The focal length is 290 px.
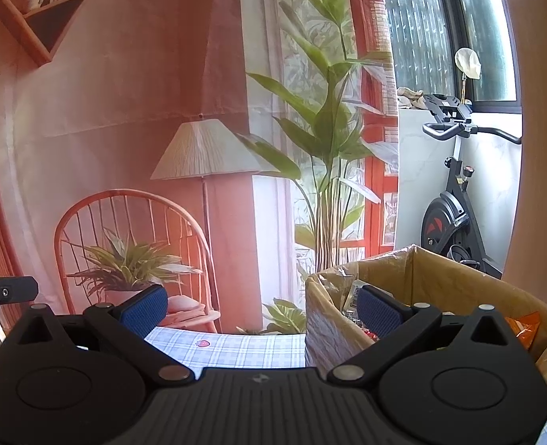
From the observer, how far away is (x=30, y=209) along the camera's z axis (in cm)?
52.7

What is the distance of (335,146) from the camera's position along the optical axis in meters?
0.647

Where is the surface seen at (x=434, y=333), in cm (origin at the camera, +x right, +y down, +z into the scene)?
(5.0, 3.5, 7.7)

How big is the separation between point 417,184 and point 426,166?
119mm

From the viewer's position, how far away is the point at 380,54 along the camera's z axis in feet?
1.988

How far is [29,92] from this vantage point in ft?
1.478

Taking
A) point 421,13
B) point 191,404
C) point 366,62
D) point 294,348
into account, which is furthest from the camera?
point 421,13

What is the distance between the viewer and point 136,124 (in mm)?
542

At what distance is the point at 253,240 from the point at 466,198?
0.991 m

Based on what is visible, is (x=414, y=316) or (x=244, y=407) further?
(x=414, y=316)

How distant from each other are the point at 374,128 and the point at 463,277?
439 mm

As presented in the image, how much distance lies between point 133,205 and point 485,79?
183.1 centimetres

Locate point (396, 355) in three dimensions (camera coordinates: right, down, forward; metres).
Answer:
(0.030, 0.033, 0.063)

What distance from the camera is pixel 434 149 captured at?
145.7 cm

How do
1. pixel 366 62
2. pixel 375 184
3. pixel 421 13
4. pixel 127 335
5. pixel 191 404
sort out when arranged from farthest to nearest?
1. pixel 421 13
2. pixel 375 184
3. pixel 366 62
4. pixel 127 335
5. pixel 191 404

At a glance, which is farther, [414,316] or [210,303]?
[210,303]

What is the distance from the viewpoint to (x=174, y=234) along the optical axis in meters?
0.631

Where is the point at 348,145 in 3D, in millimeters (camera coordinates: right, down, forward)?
(173, -177, 652)

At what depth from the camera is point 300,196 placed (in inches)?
26.35

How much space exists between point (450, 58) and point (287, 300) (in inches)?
70.61

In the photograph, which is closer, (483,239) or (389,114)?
(389,114)

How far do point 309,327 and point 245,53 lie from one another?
0.532m

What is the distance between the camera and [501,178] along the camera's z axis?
1.100 m
